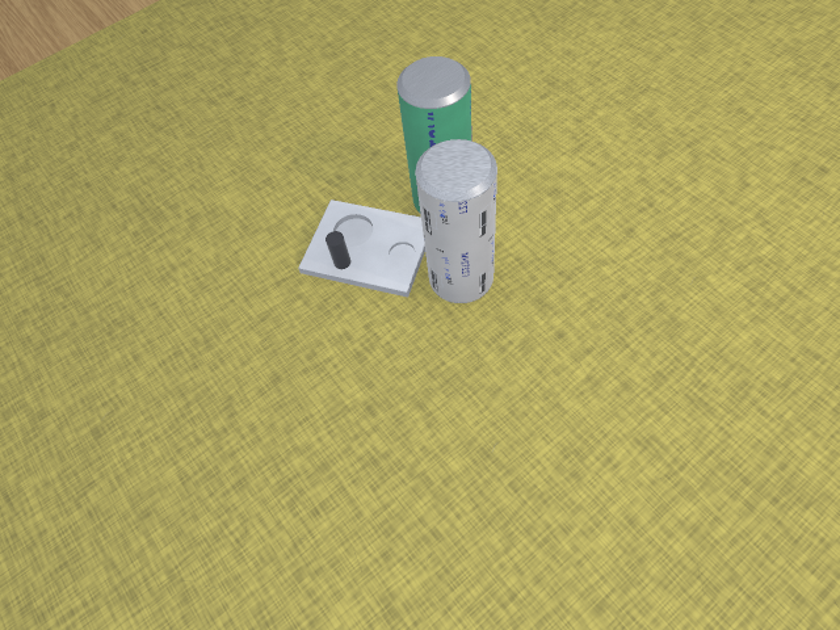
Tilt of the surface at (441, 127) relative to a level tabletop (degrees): 90
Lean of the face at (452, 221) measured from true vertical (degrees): 0
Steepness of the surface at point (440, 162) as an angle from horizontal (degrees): 0
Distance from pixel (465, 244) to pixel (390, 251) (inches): 4.5
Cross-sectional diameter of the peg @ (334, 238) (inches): 0.6
